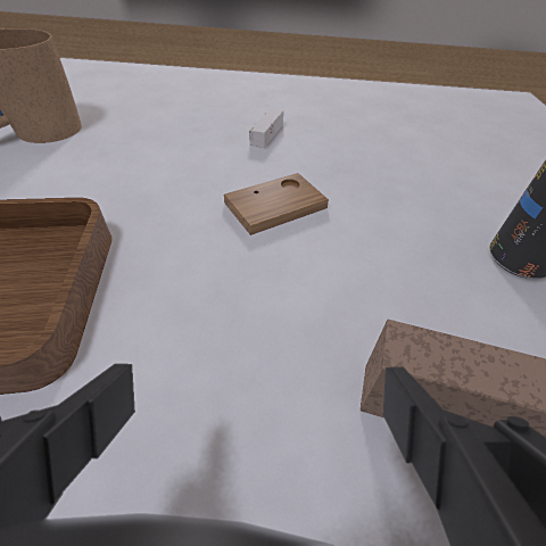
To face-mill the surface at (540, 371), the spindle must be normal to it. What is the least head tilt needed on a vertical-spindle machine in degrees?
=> 0
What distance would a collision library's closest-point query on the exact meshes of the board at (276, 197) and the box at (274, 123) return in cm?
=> 8.0
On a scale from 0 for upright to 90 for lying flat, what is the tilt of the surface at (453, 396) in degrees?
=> 0
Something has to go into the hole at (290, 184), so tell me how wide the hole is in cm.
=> 2.0
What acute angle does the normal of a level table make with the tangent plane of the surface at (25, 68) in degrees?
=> 1
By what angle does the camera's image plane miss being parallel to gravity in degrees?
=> 47
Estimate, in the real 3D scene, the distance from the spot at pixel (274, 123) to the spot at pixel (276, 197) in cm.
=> 15.2
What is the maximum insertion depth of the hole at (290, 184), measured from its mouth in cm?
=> 0.4
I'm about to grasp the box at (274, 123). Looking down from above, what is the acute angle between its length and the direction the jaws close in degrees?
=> 72
